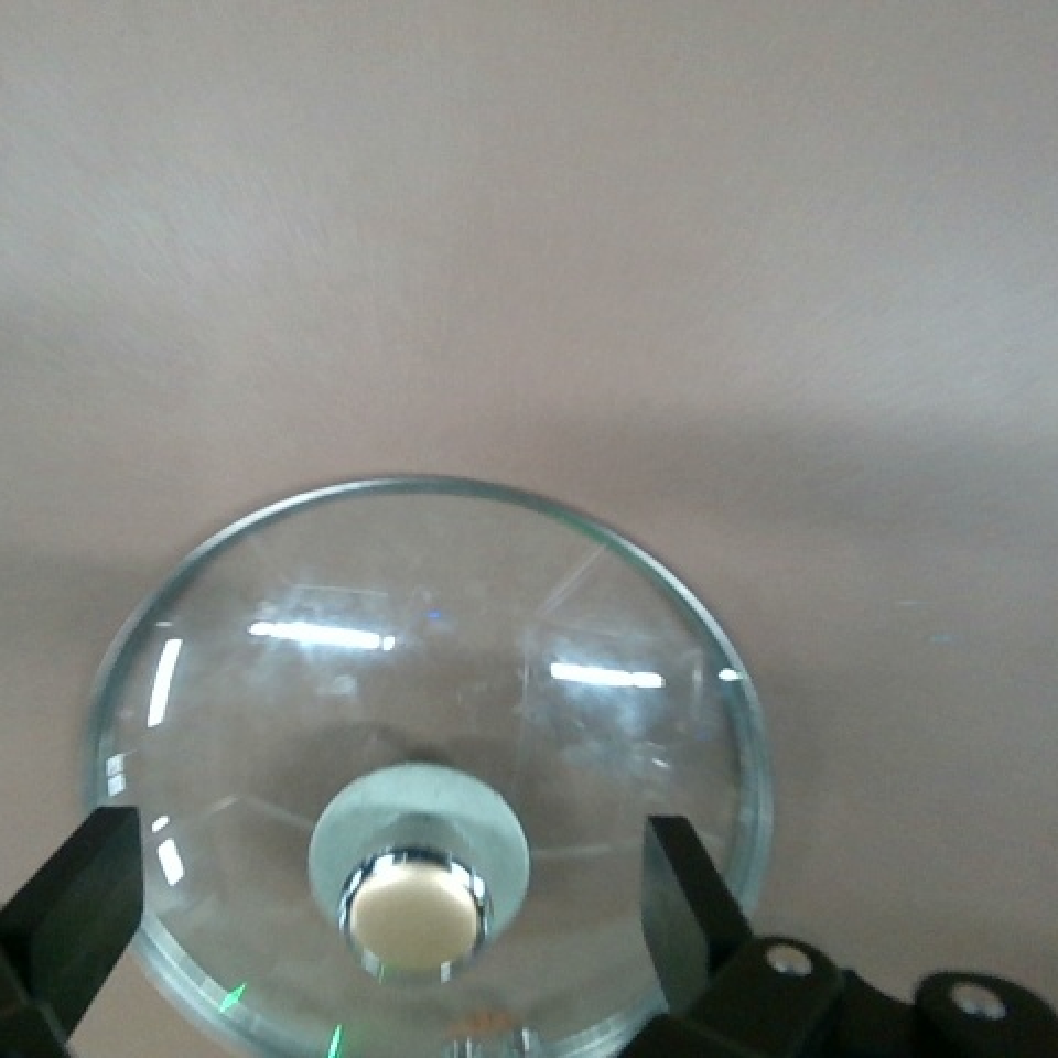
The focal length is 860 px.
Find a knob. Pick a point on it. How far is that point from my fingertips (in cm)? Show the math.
Where the fingertips would meet: pixel (394, 861), depth ≈ 16.4 cm
Knob: pixel (413, 909), depth ≈ 24.7 cm
Forward = object depth - fingertip depth = 24.7 - 16.4 = 8.3 cm
Right of the fingertips ≈ 0.0 cm
Down from the fingertips ≈ 4.5 cm
Distance = √(forward² + right² + down²) = √(8.3² + 0.0² + 4.5²) = 9.4 cm
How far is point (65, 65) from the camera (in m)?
0.257
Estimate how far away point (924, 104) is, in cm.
25.1
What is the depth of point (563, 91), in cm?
25.4
